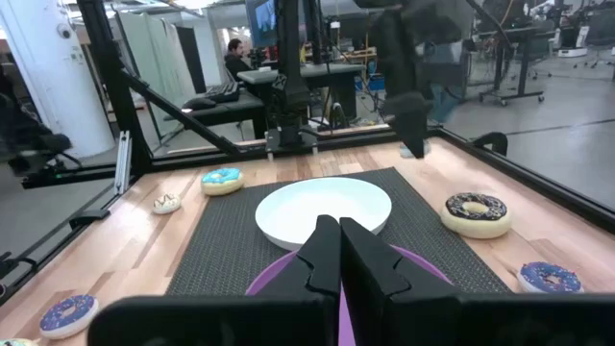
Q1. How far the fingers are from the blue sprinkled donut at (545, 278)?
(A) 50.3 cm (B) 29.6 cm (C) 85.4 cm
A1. B

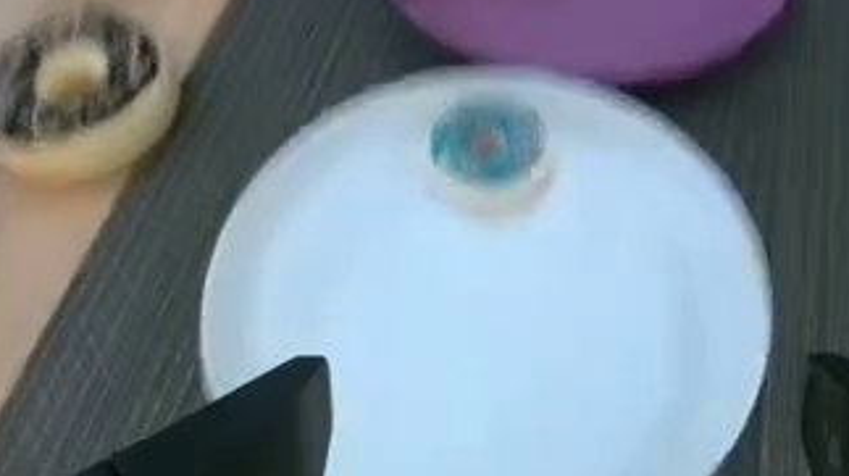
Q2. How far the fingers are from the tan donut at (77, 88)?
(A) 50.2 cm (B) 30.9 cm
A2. B

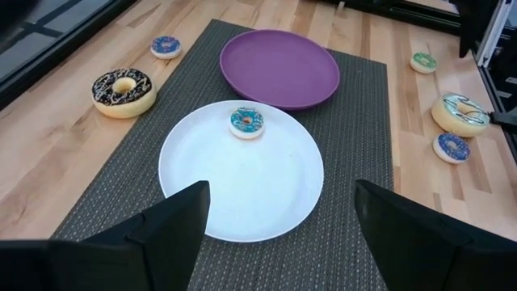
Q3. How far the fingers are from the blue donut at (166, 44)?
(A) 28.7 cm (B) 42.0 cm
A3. B

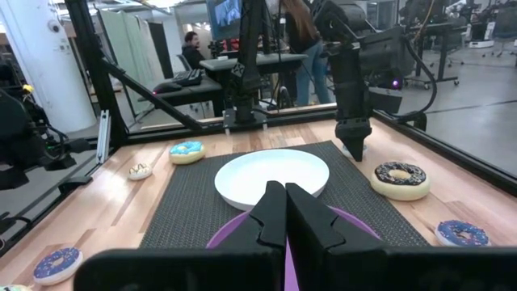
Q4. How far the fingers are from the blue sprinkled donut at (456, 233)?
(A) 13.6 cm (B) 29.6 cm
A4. B

